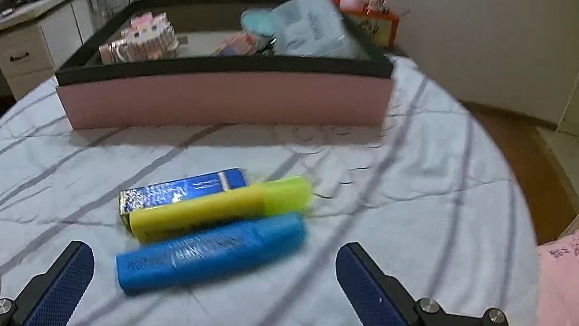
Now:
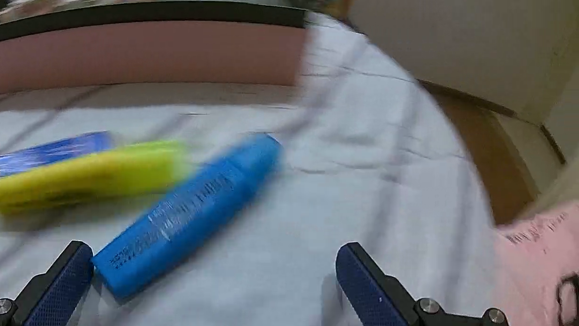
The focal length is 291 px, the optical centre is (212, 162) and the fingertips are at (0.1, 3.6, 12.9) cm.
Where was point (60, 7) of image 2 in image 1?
[173, 52]
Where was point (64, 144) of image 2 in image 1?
[206, 178]
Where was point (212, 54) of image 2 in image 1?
[314, 101]
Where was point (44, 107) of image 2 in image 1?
[164, 143]
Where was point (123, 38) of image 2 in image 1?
[238, 86]
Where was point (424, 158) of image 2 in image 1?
[480, 183]
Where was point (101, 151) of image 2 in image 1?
[241, 186]
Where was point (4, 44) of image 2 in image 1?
[114, 82]
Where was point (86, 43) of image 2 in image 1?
[203, 88]
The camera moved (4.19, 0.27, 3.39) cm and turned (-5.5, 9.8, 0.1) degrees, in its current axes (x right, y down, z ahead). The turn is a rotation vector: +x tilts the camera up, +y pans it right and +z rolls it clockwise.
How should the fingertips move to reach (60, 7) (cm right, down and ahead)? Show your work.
Same point in image 1: (173, 52)
Lens distortion: too large to triangulate
Estimated depth ≈ 17.1 cm
Right of the camera ≈ -11.2 cm
Down from the camera ≈ -11.5 cm
Offset = (right, down, depth) - fingertips = (-11.2, -11.5, 17.1) - (0.1, 3.6, 12.9) = (-11.3, -15.1, 4.2) cm
If I closed now, would that point be between the fingertips? no
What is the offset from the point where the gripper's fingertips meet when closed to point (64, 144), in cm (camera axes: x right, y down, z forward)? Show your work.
Same point in image 1: (206, 178)
Lens distortion: too large to triangulate
Estimated depth ≈ 13.8 cm
Right of the camera ≈ -7.8 cm
Down from the camera ≈ -1.0 cm
Offset = (right, down, depth) - fingertips = (-7.8, -1.0, 13.8) - (0.1, 3.6, 12.9) = (-7.9, -4.6, 0.9) cm
If I closed now, would that point be between the fingertips? no
